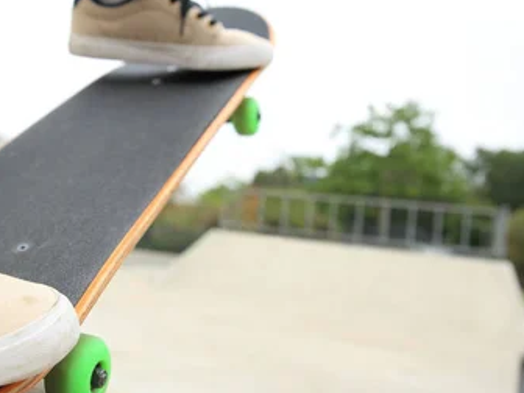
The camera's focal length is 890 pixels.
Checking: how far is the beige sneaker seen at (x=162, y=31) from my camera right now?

115.9 centimeters

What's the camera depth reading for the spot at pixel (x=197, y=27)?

116.7 centimeters

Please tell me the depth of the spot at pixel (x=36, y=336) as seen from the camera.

65.7 centimeters

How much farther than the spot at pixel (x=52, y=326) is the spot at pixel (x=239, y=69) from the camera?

55.1 centimeters

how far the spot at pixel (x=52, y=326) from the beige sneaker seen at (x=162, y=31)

58.6 centimeters

